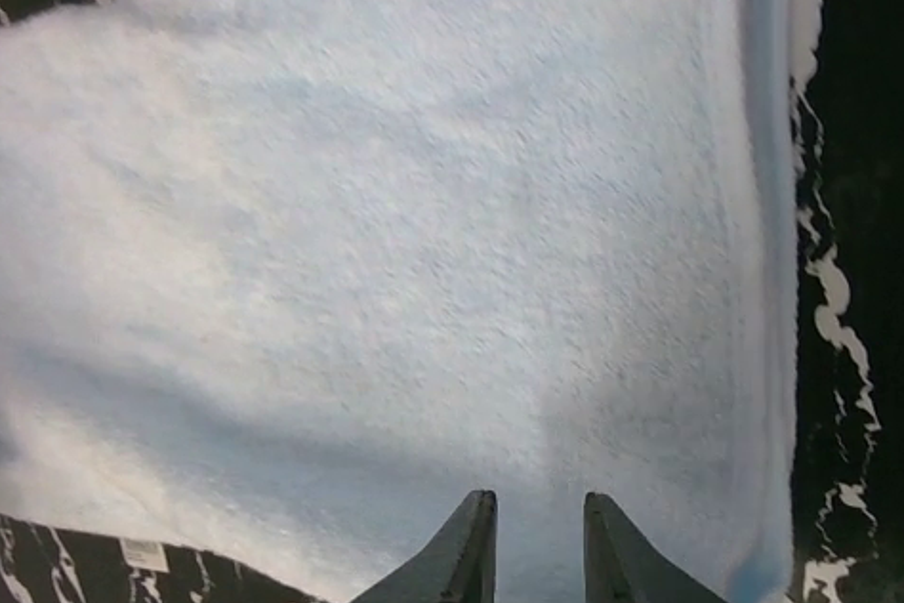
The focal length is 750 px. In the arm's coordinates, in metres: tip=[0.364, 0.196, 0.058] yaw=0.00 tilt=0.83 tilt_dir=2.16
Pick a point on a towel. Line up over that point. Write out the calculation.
Towel: at (321, 243)
Where the gripper would land: (611, 472)
Gap right in the image ≈ -0.081 m
Gap up in the image ≈ 0.054 m
Image right, in the arm's axes = (cos(yaw), sin(yaw)) = (cos(0.00), sin(0.00)) = (1.000, 0.000)
Image up, in the arm's axes = (-sin(yaw), cos(yaw)) = (0.000, 1.000)
Move = gap right × image right + gap up × image up = -0.081 × (1.000, 0.000) + 0.054 × (0.000, 1.000) = (-0.081, 0.054) m
Goal = tip + move = (0.364, 0.196) + (-0.081, 0.054) = (0.283, 0.250) m
Length of the move = √((-0.081)² + 0.054²) = 0.097 m
Lined up before moving (within 0.02 m)? 0.097 ≥ 0.02, so no
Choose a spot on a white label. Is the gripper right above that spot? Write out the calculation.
White label: at (143, 554)
Where the gripper would land: (611, 472)
Gap right in the image ≈ -0.222 m
Gap up in the image ≈ -0.070 m
Image right, in the arm's axes = (cos(yaw), sin(yaw)) = (cos(0.00), sin(0.00)) = (1.000, 0.000)
Image up, in the arm's axes = (-sin(yaw), cos(yaw)) = (0.000, 1.000)
Move = gap right × image right + gap up × image up = -0.222 × (1.000, 0.000) + (-0.070) × (0.000, 1.000) = (-0.222, -0.070) m
Goal = tip + move = (0.364, 0.196) + (-0.222, -0.070) = (0.142, 0.126) m
Length of the move = √((-0.222)² + (-0.070)²) = 0.233 m
Lined up (within 0.02 m)? 0.233 ≥ 0.02, so no
